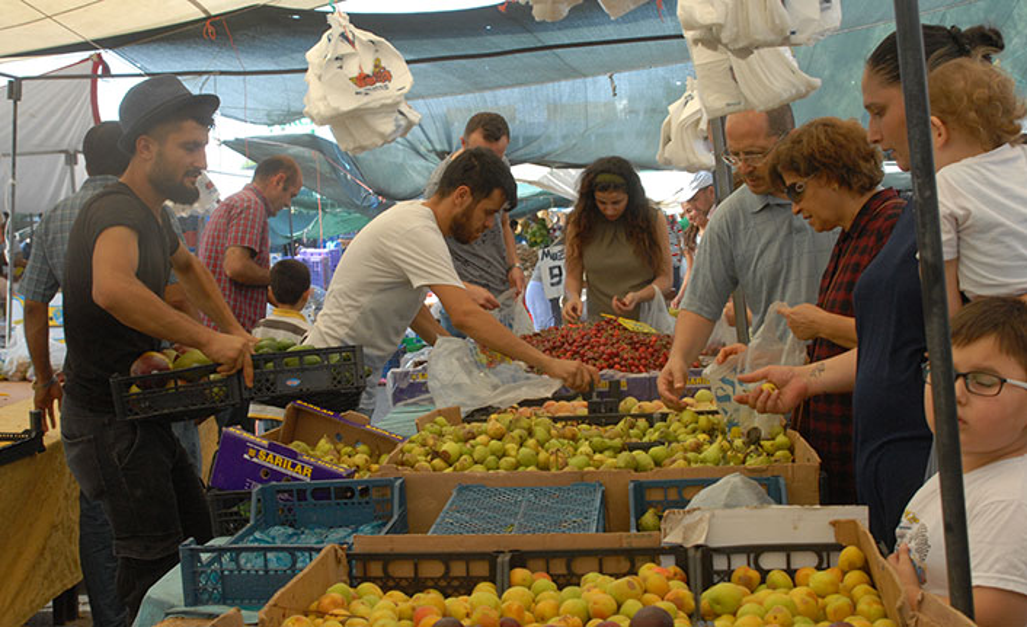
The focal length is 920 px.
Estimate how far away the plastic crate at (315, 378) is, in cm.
311.1
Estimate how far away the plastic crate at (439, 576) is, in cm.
189.1
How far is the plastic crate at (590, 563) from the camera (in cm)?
185.8
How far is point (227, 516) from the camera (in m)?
2.695
